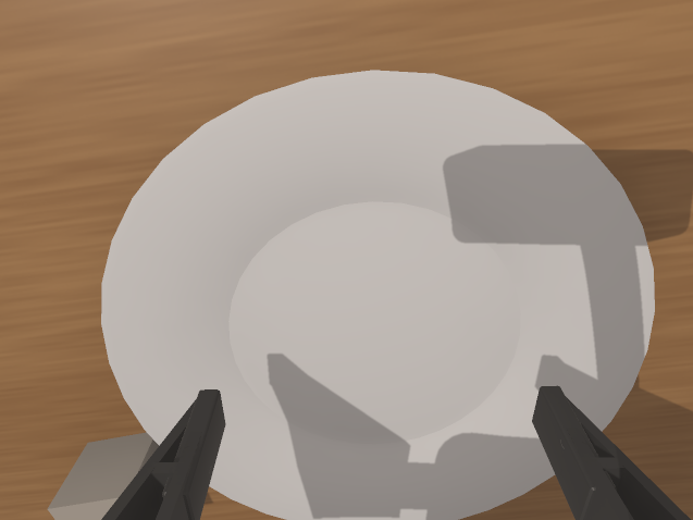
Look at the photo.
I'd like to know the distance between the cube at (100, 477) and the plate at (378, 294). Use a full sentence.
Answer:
As the crow flies, the cube at (100, 477) to the plate at (378, 294) is 0.131 m.
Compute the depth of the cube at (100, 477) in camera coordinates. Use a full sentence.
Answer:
The camera sees the cube at (100, 477) at a depth of 0.194 m.
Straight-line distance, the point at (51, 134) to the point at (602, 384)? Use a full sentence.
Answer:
A straight line from the point at (51, 134) to the point at (602, 384) would be 0.206 m long.
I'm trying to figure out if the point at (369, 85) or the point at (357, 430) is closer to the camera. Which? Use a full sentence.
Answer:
In the depth comparison of the point at (369, 85) and the point at (357, 430), the closer one is the point at (369, 85).
